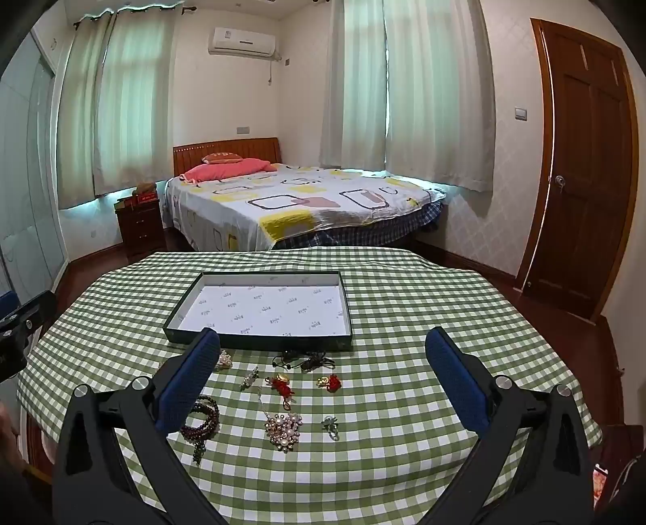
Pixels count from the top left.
**Give me the range from the camera to the spot at pixel 410,397. Measure in cm.**
30.1 centimetres.

**Give me the range from the camera to the spot at pixel 453,427. Measure in cm.**
24.2 centimetres.

**Give me the range from the camera to the spot at pixel 215,246. Measure in cm.**
118.9 centimetres.

**Give me the range from the camera to the spot at pixel 280,74. Measure in cm.**
259.0 centimetres.

**Give me the range from the camera to the spot at pixel 363,342. Measure in cm.**
41.0 centimetres.

